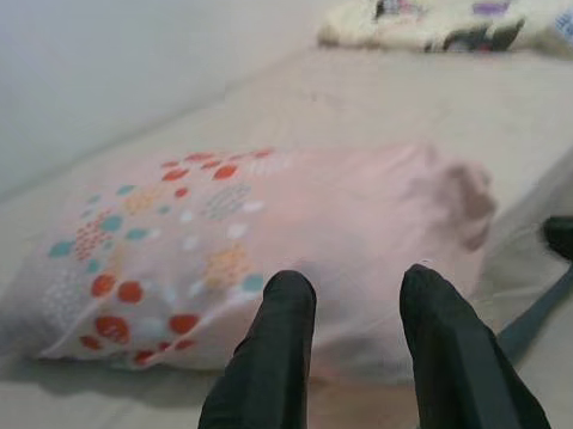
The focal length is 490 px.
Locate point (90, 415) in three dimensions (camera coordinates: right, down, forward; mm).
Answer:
(-238, 244, 586)

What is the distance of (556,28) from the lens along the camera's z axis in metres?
1.194

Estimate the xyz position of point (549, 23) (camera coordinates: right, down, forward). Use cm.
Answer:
(65.2, -47.4, 120.5)

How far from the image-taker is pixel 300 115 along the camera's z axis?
1112mm

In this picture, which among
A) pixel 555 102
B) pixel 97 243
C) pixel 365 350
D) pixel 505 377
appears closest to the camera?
pixel 505 377

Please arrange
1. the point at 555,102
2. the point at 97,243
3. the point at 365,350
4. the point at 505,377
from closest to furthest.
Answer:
the point at 505,377, the point at 365,350, the point at 97,243, the point at 555,102

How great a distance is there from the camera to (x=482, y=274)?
0.699 meters

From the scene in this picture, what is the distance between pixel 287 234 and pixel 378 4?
1.268m

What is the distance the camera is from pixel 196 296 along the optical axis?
1.742 feet

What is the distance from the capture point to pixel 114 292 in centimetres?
56.6

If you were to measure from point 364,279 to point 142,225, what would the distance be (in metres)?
0.287

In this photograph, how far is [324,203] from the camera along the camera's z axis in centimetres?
55.1

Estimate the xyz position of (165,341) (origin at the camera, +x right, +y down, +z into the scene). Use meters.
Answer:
(-0.136, 0.143, 0.547)

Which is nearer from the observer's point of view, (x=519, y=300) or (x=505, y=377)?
(x=505, y=377)

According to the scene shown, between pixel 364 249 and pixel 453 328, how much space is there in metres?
0.426

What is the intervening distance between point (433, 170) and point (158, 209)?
0.341 meters

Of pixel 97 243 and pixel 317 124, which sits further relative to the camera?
pixel 317 124

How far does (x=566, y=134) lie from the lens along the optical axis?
853mm

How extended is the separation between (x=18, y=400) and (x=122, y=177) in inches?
12.82

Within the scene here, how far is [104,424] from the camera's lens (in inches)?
22.48

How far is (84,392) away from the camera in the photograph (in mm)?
615

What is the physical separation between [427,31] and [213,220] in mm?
1005

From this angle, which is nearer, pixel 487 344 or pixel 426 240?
pixel 487 344
